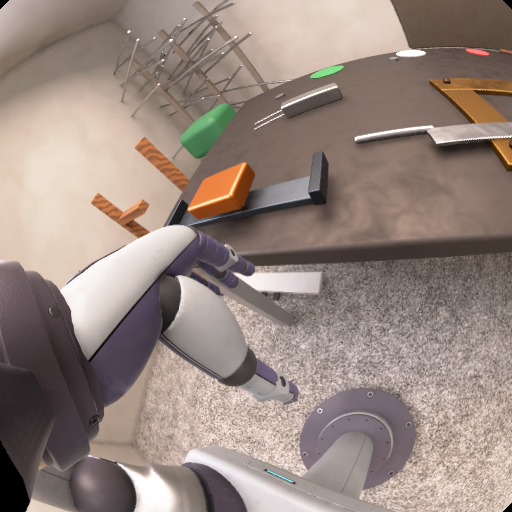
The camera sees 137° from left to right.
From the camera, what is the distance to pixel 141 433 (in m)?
1.250

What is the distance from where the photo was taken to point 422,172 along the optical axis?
24.9 centimetres

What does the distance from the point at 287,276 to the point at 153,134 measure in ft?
6.007

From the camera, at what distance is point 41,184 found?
0.915 metres

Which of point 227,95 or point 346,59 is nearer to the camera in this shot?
point 346,59

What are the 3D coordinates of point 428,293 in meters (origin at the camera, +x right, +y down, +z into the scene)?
(0.850, 0.185, 0.805)

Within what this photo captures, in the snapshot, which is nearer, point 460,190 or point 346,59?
point 460,190

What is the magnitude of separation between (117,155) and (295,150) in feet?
5.619

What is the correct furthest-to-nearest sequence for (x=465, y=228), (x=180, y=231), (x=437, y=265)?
(x=437, y=265) > (x=465, y=228) > (x=180, y=231)

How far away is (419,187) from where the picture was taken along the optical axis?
24.3 centimetres

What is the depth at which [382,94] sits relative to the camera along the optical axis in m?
0.409

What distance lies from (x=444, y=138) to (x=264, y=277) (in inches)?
48.83

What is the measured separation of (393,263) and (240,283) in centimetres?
82.2

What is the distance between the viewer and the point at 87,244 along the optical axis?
1254 mm

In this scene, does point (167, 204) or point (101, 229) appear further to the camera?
point (167, 204)

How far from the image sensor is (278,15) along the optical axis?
1025 mm

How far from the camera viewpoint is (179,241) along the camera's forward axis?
0.103 meters

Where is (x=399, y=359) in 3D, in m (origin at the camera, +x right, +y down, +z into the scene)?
(0.657, 0.474, 0.747)

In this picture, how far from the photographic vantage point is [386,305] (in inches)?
35.95

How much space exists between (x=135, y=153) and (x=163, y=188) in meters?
0.443

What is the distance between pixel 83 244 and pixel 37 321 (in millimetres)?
1723

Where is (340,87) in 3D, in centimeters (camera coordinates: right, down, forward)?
(30.1, -59.9, 55.4)

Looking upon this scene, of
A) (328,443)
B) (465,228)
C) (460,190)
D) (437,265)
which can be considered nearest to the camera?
(465,228)
